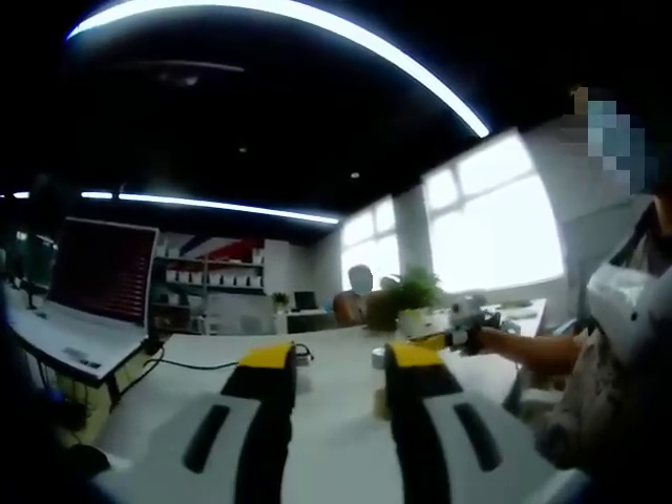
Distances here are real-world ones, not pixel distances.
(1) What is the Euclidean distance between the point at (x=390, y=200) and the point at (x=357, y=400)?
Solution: Approximately 12.2 feet.
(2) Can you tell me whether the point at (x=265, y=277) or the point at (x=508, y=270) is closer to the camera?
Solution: The point at (x=508, y=270).
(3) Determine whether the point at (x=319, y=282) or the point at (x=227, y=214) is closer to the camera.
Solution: The point at (x=227, y=214).
